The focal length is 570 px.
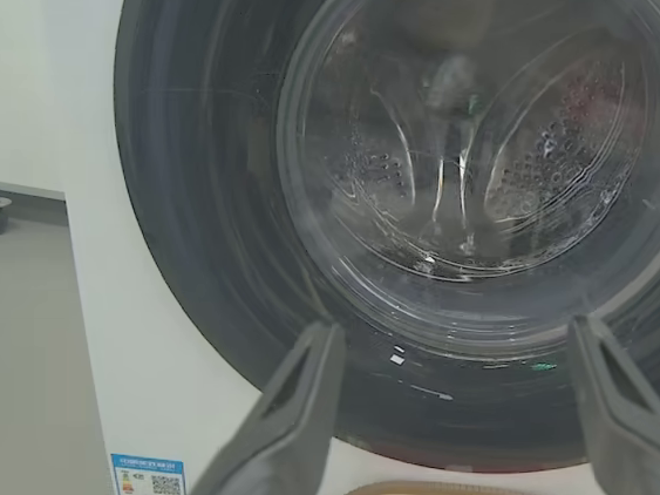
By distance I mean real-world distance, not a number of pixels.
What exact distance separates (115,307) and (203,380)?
0.09 m

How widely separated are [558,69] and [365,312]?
8.84 inches

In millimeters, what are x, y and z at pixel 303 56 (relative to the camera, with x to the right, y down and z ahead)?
(-16, -124, 391)

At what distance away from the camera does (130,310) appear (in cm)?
48.7

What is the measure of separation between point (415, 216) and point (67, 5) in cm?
26.2

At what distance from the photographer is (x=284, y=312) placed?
43.5 cm

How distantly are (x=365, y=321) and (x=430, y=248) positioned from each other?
0.262 feet

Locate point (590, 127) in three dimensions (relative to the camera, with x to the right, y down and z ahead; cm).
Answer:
(18.5, -8.7, 38.8)

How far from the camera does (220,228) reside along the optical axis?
1.380ft

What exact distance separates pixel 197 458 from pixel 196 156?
0.984 feet

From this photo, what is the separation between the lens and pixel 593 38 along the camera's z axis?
0.36 m

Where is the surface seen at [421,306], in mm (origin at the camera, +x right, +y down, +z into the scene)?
(72, 47, 449)

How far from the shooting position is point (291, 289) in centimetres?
43.5

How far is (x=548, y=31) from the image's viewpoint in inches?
14.44

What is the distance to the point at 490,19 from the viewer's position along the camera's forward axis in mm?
372

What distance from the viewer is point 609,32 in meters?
0.35

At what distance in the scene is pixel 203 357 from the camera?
19.52 inches

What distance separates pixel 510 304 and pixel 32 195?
0.92 m
